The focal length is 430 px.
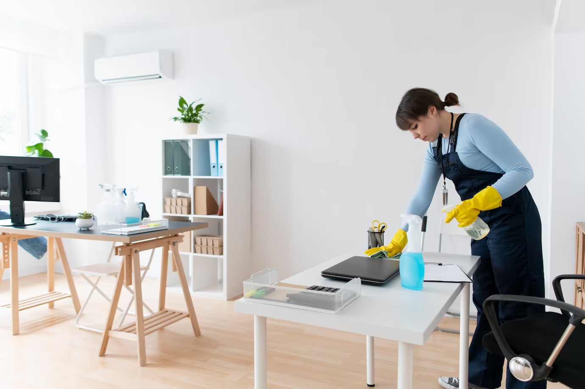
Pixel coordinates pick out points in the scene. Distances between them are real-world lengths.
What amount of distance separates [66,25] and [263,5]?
229 cm

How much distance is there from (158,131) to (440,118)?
3584 mm

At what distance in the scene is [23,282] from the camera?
15.3ft

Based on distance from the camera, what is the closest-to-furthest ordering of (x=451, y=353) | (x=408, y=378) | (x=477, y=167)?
(x=408, y=378) → (x=477, y=167) → (x=451, y=353)

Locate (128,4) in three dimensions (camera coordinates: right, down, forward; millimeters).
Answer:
(-1524, -1764, 4027)

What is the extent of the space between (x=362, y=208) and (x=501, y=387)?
1814 millimetres

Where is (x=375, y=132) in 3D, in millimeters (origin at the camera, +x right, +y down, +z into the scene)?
(725, -540, 3775)

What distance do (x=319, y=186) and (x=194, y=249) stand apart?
1.35 metres

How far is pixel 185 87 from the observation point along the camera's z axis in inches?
181

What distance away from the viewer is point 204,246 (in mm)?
4094

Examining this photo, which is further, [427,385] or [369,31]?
[369,31]

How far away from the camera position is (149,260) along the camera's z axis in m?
3.14

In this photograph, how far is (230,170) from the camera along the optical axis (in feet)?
13.2

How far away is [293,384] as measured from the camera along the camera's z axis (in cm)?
241

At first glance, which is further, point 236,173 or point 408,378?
point 236,173

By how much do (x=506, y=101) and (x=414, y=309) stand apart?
2.68m

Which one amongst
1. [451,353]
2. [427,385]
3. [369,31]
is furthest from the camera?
[369,31]

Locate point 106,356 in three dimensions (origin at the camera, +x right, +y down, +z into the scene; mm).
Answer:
(-1205, 1046, 2807)

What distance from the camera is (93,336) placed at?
3.14m

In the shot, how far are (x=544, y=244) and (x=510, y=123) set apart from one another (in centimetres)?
96

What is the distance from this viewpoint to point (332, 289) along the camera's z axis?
4.31 ft

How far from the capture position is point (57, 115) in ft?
16.8

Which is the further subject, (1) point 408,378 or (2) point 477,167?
(2) point 477,167
